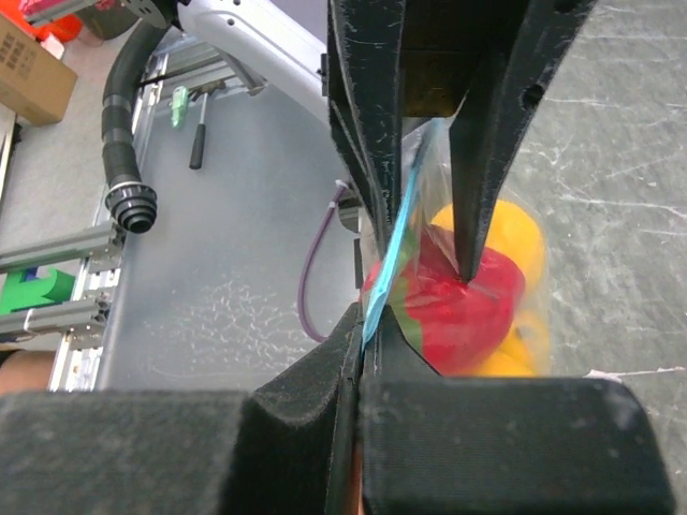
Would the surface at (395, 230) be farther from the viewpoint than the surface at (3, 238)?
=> No.
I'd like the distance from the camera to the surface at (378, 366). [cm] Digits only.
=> 9.3
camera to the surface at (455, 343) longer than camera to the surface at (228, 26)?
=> No.
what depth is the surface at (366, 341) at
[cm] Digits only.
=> 10.8
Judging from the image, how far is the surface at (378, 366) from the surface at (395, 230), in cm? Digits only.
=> 7.0
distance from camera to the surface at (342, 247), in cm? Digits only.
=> 57.8
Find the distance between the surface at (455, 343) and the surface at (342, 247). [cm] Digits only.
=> 40.2
